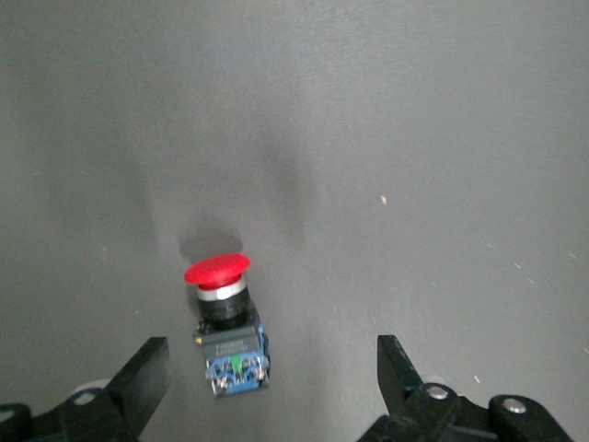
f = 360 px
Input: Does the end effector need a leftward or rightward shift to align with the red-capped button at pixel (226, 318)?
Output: Left, I think.
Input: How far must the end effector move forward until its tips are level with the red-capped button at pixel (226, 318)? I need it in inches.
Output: Estimated 1.7 in.
